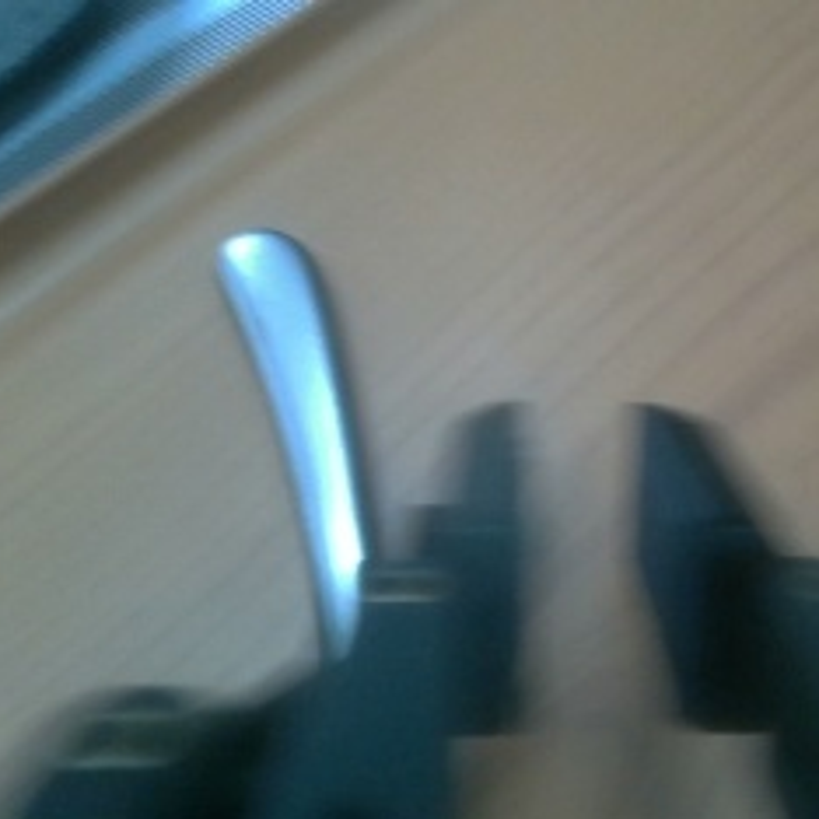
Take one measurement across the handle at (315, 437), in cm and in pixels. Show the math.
Real span ≈ 1.4 cm
Edge pixels: (281, 447), (355, 426)
Span in pixels = √((355 − 281)² + (447 − 426)²) = 77 px
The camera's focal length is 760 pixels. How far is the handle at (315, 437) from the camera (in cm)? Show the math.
Distance from the camera = focal length × real span / span in pixels = 760 × 1.4 / 77 = 13.8 cm
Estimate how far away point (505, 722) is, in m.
0.119
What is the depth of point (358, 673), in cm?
6.3
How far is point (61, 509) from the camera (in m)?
0.129
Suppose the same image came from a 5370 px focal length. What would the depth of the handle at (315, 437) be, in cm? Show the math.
Distance from the camera = focal length × real span / span in pixels = 5370 × 1.4 / 77 = 97.6 cm
